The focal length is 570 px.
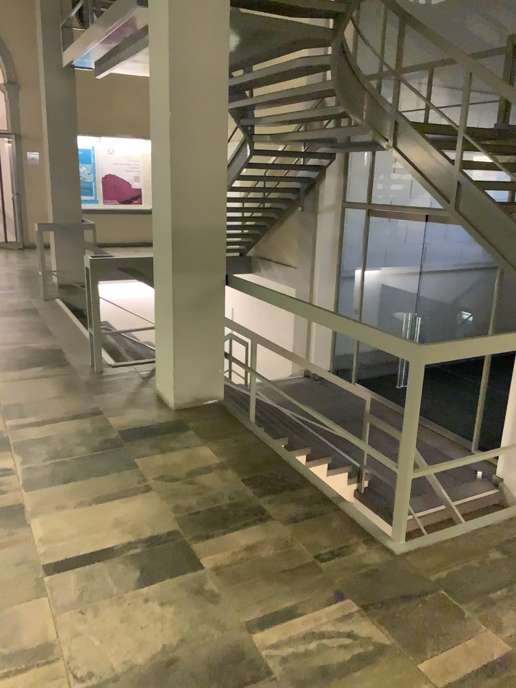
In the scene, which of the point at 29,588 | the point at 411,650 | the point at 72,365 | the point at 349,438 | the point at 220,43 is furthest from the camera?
the point at 72,365

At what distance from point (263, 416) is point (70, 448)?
3.74 ft

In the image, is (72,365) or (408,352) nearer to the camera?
(408,352)

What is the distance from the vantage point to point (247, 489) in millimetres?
2871

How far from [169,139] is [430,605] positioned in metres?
2.74

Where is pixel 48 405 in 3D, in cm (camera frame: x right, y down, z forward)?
(-138, 46, 379)

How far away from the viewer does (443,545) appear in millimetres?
2453

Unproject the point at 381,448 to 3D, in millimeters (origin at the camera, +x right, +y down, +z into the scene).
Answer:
(568, 511, 2602)

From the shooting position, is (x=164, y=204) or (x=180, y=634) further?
(x=164, y=204)

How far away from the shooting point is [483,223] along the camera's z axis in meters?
4.55

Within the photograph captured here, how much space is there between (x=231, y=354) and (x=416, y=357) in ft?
5.75

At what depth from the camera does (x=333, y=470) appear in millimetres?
2807

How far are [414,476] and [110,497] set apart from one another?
1.42 metres

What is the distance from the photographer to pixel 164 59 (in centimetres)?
324

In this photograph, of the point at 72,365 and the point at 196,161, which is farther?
the point at 72,365

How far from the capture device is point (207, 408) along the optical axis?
388cm

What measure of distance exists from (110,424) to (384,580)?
6.50 feet

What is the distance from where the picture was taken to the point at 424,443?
8.81ft

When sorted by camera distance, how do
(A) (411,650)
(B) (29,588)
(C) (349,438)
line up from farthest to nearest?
(C) (349,438), (B) (29,588), (A) (411,650)

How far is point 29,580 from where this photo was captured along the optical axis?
7.08 feet

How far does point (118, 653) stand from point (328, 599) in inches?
29.9

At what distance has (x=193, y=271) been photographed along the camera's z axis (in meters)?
3.62

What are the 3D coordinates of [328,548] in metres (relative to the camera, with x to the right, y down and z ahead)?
(0.30, 0.89, 2.41)
